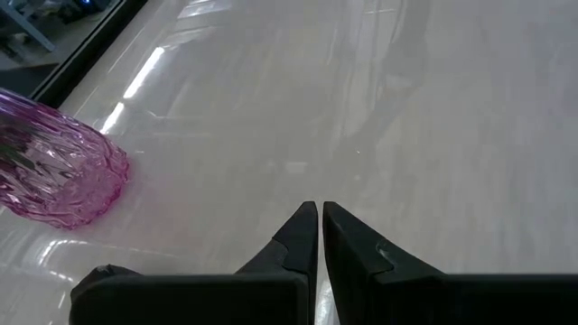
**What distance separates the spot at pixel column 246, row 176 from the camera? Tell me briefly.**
18.2 centimetres, roughly.

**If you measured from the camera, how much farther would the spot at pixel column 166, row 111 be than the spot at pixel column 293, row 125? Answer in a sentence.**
It's 4.7 centimetres deeper.

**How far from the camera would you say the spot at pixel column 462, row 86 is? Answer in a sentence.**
That's 17.2 centimetres.

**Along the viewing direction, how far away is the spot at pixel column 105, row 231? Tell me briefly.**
Approximately 19.1 centimetres.

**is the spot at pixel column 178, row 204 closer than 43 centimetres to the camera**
yes

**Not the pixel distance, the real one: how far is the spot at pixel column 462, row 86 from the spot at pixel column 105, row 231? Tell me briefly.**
roughly 24.3 centimetres

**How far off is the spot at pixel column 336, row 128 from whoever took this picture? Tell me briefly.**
18.2 centimetres.

